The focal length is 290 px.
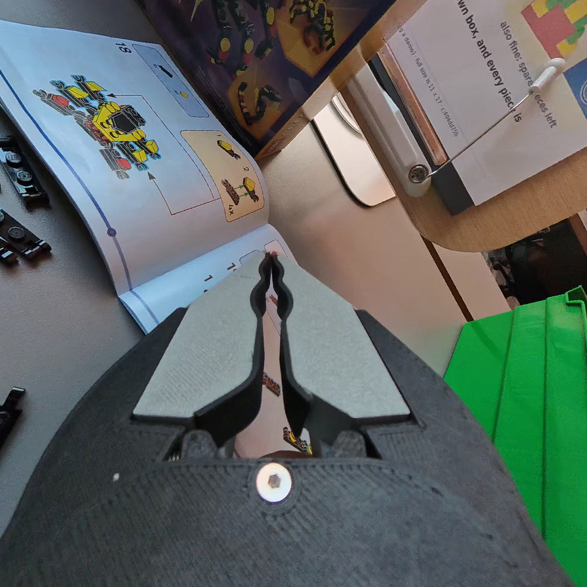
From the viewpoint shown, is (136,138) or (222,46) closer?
(136,138)

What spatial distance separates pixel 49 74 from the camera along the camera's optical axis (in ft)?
0.376

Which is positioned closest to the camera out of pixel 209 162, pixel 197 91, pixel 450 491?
pixel 450 491

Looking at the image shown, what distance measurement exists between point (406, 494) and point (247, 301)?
66 millimetres

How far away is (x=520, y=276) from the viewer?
191.6 cm

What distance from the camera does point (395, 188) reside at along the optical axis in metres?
0.214

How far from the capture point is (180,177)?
13.3cm

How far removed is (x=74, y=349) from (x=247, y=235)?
104 mm

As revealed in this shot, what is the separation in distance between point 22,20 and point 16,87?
2.04 inches

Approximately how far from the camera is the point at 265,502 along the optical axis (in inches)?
1.92

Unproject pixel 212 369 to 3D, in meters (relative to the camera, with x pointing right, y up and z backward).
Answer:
(-0.021, -0.019, -0.074)

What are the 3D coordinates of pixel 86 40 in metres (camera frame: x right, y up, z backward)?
(-0.106, 0.129, -0.135)

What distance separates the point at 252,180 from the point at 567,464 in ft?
0.722

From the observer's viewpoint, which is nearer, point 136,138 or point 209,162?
point 136,138

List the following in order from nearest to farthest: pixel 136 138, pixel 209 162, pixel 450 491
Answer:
1. pixel 450 491
2. pixel 136 138
3. pixel 209 162

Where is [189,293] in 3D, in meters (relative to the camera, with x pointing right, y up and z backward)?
(-0.050, 0.000, -0.136)

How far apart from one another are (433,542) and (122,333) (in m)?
0.118

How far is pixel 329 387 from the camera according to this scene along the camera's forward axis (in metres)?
0.073

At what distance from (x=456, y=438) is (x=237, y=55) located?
0.651 feet

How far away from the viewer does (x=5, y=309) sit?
94mm

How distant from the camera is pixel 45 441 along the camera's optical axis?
3.69 inches

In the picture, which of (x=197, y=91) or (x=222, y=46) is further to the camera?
(x=197, y=91)

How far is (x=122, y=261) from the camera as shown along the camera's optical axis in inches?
4.49
